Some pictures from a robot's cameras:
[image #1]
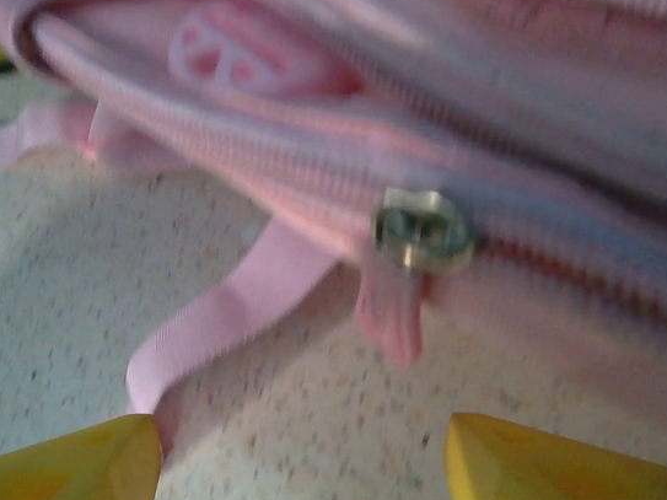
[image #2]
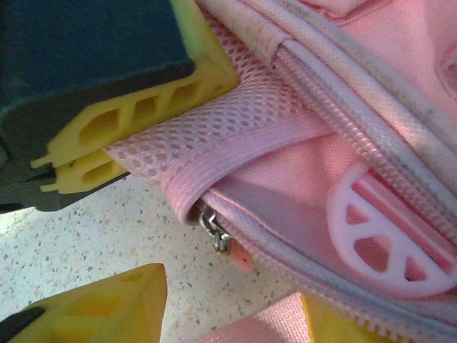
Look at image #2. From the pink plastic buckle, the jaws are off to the left as seen in the photo.
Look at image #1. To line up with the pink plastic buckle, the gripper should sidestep left.
